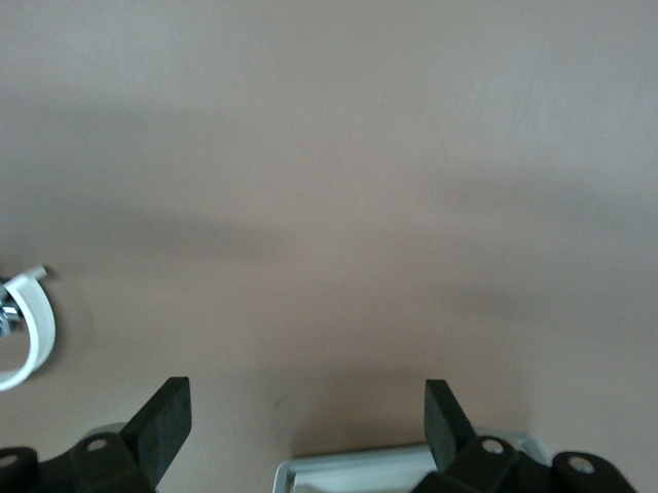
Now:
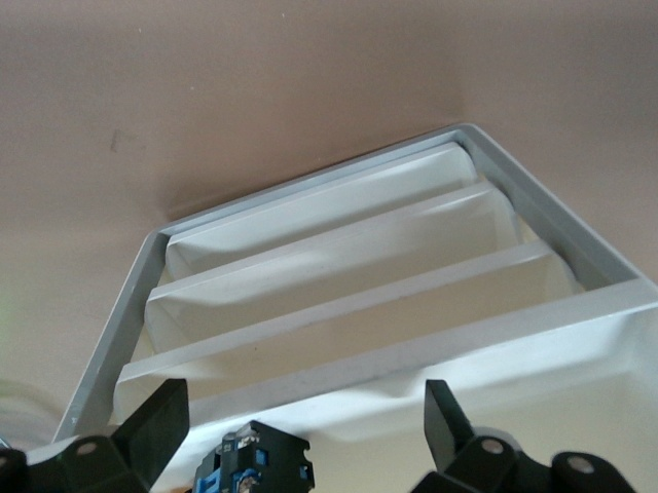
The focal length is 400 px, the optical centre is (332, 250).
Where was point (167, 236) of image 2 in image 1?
[293, 473]
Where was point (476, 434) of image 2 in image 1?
on the gripper
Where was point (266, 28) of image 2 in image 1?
[407, 361]
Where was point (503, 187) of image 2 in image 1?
out of view
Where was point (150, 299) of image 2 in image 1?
out of view
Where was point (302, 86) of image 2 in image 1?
[420, 394]
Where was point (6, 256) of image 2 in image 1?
hidden
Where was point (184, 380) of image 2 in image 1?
on the gripper
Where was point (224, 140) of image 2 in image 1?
[355, 414]
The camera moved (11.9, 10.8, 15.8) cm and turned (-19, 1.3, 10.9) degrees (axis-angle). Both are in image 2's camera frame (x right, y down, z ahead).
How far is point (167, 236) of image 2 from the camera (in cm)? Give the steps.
In image 1: (293, 473)
Lens distortion: small
Corrected for the turn = (293, 473) rotated by (19, -1.3, -10.9) degrees = (315, 326)
Shift in x = 315 - 167 = 148 px
Pixels from centre = 315 - 332 = -17 px
Depth = (focal length × move right - pixels from centre × move ahead) / shift = (400 × 11.9 - (-17) × 15.8) / 148 = (4760 - (-268.6)) / 148 = 5028.6 / 148 = 34.0 cm
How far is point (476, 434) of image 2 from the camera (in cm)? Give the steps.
In image 1: it moves with the camera, so can't triangulate
Depth by eye ≈ 11.8 cm
